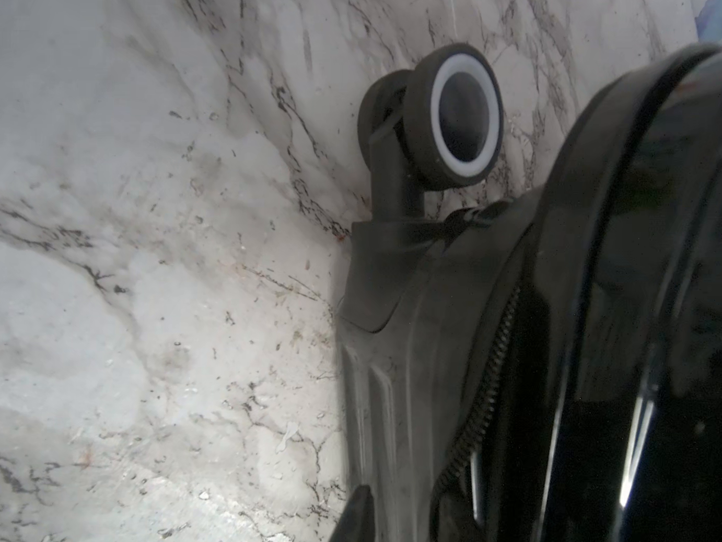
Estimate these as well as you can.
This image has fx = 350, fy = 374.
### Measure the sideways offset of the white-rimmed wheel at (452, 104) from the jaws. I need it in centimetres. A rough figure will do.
right 2

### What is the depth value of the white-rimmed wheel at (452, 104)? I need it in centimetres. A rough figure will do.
14

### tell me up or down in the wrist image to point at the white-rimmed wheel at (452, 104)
up

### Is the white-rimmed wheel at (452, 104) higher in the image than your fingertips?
yes

